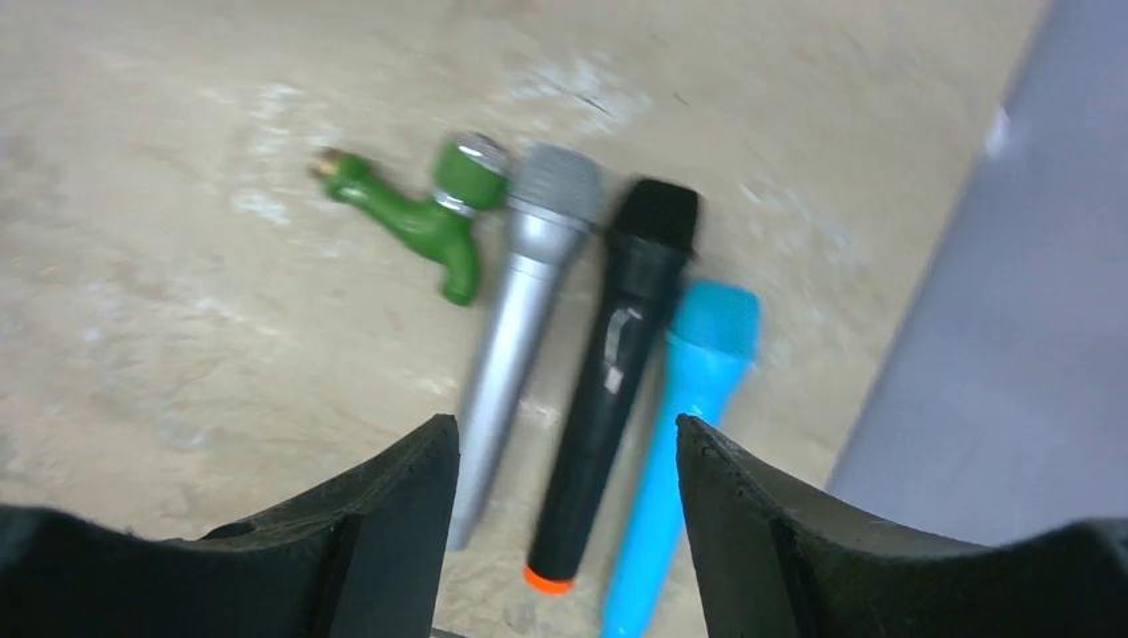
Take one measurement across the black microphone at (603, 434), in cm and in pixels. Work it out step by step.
Real span ≈ 23.9 cm
Edges: (565, 592), (664, 182)
Apparent span = sqrt((664 - 565)^2 + (592 - 182)^2) = 422 px
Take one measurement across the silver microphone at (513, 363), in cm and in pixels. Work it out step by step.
Real span ≈ 22.4 cm
Edges: (470, 535), (567, 150)
Apparent span = sqrt((567 - 470)^2 + (535 - 150)^2) = 397 px
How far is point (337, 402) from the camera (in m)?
0.343
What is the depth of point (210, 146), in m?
0.313
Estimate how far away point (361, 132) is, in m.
0.313
